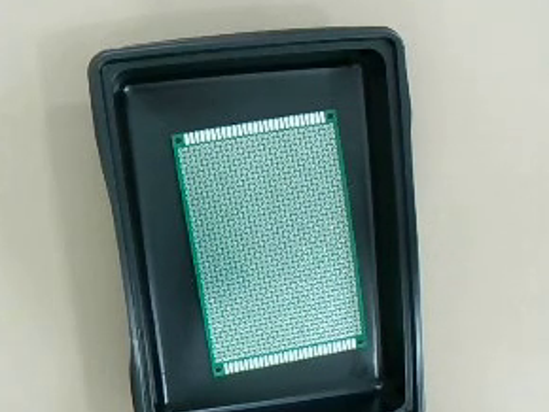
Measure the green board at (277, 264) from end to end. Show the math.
Physical size ≈ 11.8 cm
Edges: (253, 122), (293, 359)
Size in pixels = √((293 - 253)² + (359 - 122)²) = 240 px
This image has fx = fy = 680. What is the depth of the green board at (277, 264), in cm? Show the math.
Distance from the camera = focal length · physical size / size in pixels = 680 · 11.8 / 240 = 33.4 cm
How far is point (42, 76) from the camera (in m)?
0.306
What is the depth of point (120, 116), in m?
0.292
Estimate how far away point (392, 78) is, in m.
0.282
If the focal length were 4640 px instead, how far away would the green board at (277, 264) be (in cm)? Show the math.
Distance from the camera = focal length · physical size / size in pixels = 4640 · 11.8 / 240 = 228.1 cm
